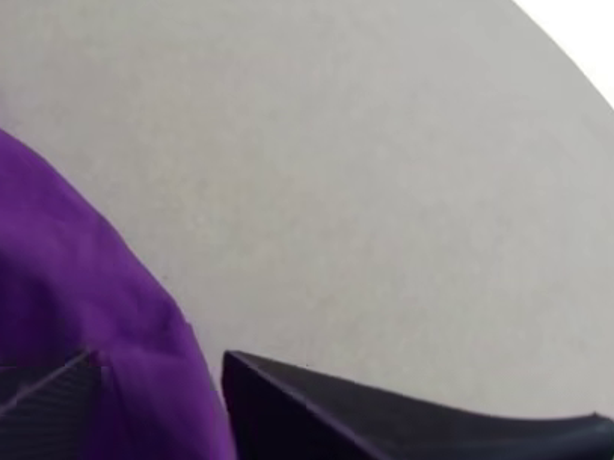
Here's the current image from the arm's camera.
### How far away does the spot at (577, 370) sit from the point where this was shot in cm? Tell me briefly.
17.6 centimetres.

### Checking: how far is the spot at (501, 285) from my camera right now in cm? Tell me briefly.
The depth is 18.3 centimetres.

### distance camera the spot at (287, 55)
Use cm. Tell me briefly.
That's 21.0 centimetres.

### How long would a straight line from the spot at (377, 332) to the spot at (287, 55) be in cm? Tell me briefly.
Around 12.0 centimetres.

